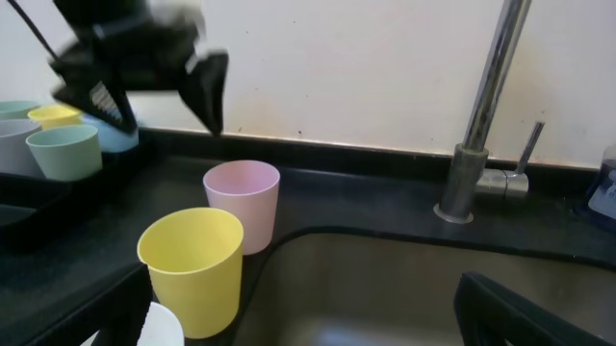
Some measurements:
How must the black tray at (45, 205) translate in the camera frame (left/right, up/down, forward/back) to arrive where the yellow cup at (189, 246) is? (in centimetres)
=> right: 18.5; down: 2.9; back: 7.2
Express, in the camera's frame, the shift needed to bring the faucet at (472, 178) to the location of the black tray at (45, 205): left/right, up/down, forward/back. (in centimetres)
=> left: 48.3; down: 2.9; back: 3.2
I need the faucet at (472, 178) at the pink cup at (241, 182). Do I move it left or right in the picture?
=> left
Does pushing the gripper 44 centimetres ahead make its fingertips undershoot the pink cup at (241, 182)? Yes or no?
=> No
